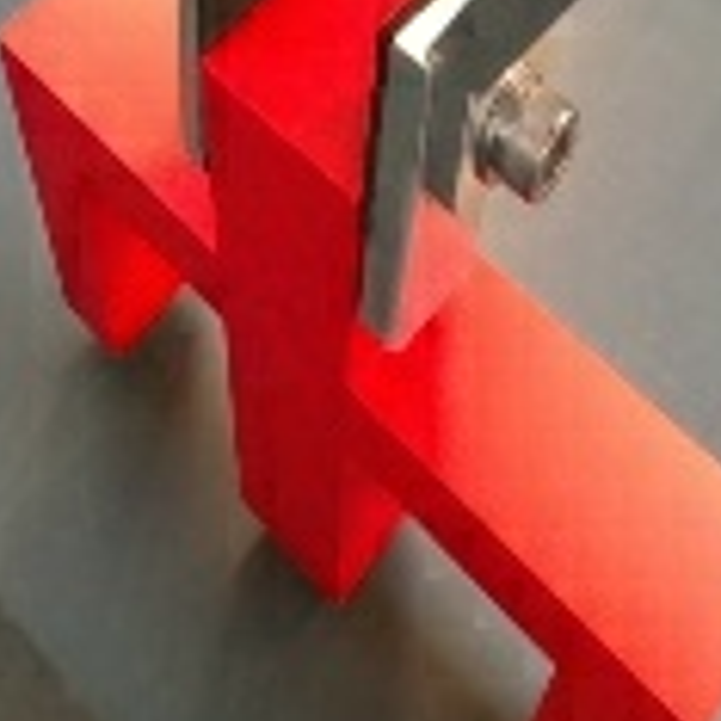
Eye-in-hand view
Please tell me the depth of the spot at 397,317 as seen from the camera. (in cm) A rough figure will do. I'd estimate 14 cm.
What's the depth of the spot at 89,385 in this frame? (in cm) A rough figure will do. 24 cm.
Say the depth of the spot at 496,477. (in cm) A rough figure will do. 15 cm from the camera.
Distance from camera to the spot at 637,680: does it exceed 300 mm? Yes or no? no
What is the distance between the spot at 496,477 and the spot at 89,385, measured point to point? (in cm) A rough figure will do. 13 cm or so.
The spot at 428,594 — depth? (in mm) The camera is 221 mm from the spot at 428,594.
